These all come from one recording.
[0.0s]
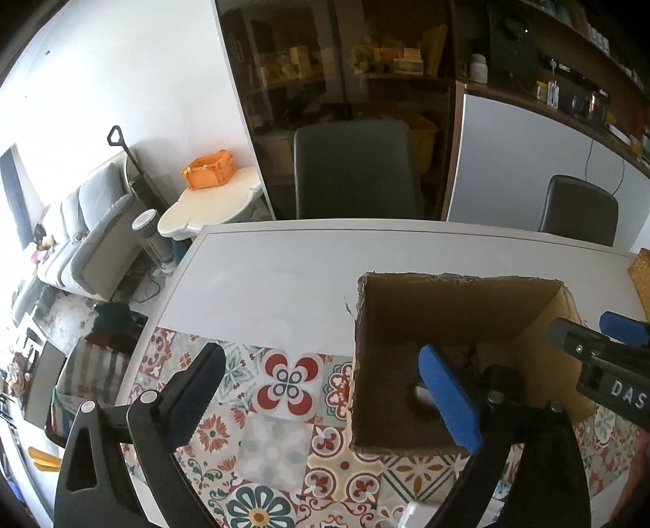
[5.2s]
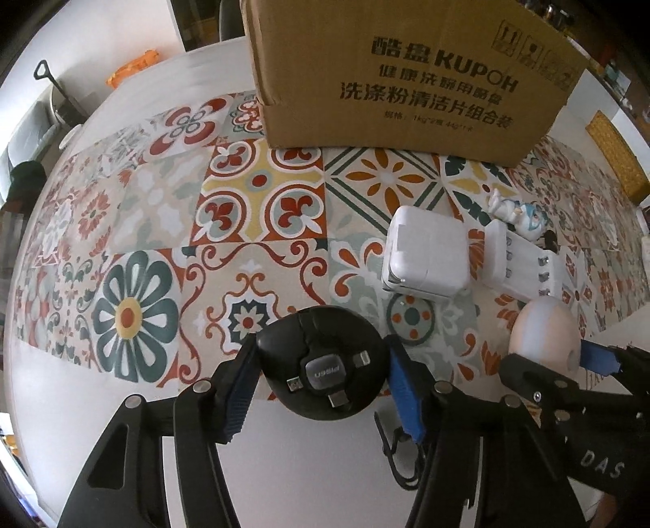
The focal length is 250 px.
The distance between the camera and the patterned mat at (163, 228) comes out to 0.152 m.
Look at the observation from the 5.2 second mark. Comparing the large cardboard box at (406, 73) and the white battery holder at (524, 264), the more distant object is the white battery holder.
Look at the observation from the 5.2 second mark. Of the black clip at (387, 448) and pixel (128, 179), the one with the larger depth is pixel (128, 179).
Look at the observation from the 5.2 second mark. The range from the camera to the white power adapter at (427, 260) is 0.112 m.
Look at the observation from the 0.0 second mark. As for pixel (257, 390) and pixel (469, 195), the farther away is pixel (469, 195).
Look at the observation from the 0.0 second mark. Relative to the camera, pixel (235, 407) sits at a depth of 0.296 m.
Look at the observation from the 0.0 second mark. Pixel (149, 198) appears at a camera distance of 1.379 m.
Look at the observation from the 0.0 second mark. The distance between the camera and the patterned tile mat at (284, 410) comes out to 0.288 m.
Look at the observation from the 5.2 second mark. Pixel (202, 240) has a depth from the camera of 0.148 m.
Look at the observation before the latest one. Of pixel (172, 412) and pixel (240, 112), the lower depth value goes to pixel (172, 412).
